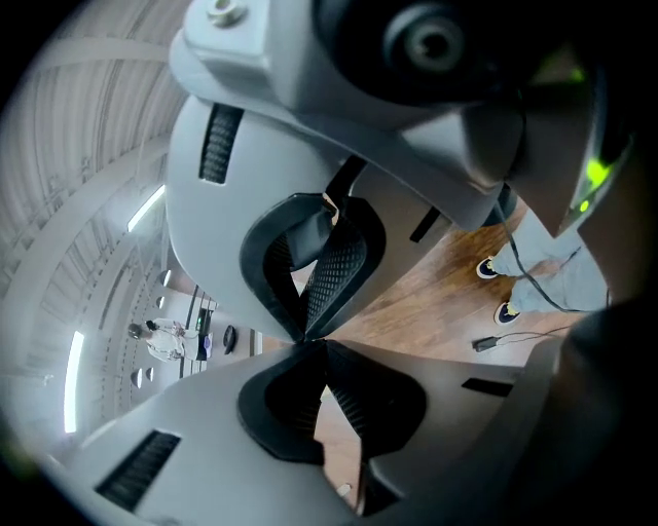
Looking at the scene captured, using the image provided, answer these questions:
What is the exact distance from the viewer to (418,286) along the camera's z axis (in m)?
0.875

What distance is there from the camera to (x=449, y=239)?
2.714 feet

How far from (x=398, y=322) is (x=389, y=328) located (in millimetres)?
74

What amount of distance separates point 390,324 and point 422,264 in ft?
1.437

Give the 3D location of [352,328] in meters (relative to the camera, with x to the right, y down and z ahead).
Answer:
(0.205, 0.522, 1.088)

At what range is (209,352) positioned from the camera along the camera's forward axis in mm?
1121

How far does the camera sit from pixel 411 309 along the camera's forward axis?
0.855 m

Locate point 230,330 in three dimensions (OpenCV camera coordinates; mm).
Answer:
(-563, 434, 804)

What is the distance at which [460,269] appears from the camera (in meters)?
0.729

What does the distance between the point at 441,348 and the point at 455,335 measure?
0.351ft

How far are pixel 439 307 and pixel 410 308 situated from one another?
173 millimetres

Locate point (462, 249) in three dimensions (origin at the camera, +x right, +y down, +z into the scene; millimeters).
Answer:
(827, -56, 754)

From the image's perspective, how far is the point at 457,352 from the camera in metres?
0.597

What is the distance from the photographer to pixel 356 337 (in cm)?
103.9

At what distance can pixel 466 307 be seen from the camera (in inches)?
25.34

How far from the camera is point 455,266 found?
752mm
